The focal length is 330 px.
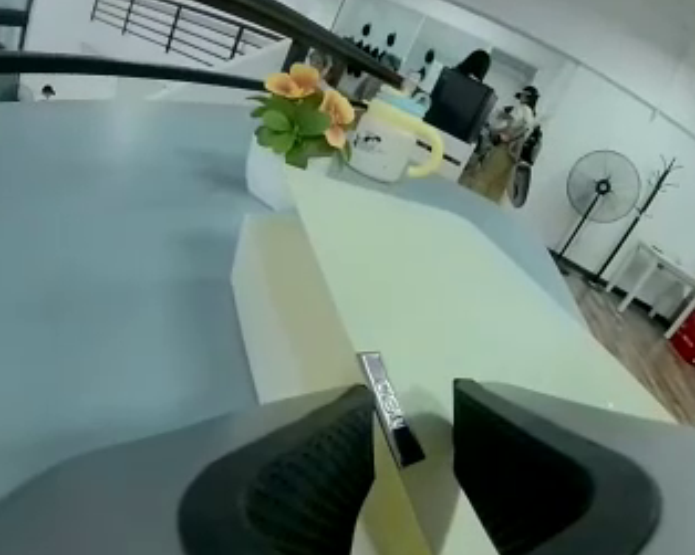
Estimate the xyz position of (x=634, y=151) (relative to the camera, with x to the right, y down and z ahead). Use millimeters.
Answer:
(3121, -1300, 2652)

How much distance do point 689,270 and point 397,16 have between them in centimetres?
585.8

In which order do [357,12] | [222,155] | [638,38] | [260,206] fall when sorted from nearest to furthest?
[260,206] → [222,155] → [638,38] → [357,12]

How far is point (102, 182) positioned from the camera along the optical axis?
0.28 meters

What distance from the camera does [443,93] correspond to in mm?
1932

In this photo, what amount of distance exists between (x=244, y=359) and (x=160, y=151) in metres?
0.30

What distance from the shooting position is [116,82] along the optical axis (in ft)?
1.75

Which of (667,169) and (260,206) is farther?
(667,169)

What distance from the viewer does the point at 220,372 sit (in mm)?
189

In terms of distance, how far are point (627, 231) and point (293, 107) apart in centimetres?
413.3

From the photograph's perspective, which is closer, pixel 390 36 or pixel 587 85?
pixel 587 85

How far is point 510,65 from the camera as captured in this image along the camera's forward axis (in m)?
3.94

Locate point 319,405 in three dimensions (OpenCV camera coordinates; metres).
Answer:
(-0.009, 0.039, 0.101)

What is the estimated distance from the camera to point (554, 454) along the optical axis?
0.06 meters

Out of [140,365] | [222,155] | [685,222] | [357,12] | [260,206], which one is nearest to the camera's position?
[140,365]

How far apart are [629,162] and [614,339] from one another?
78.96 inches

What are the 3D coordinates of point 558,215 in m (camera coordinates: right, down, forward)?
(2.402, -0.654, 3.280)

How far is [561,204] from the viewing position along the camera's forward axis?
323.0 centimetres

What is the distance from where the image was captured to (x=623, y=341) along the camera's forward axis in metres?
2.30

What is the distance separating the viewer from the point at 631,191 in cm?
275.5

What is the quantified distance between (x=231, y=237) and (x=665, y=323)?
185.91 inches

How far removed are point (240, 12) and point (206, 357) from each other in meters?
0.81
